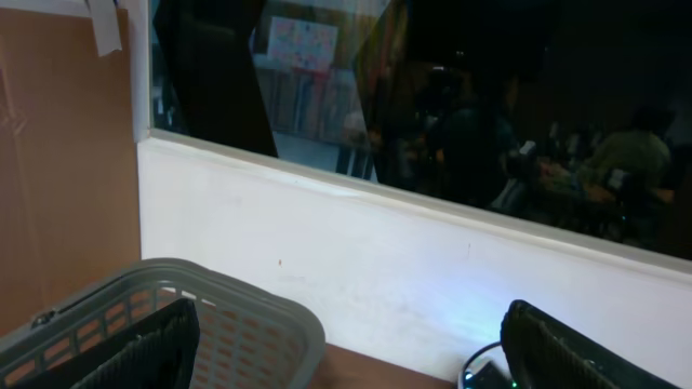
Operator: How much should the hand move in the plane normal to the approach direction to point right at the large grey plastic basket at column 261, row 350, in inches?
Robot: Left by 4.8 inches; down by 13.2 inches
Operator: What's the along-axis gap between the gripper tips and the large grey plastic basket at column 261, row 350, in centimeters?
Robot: 26.9 centimeters
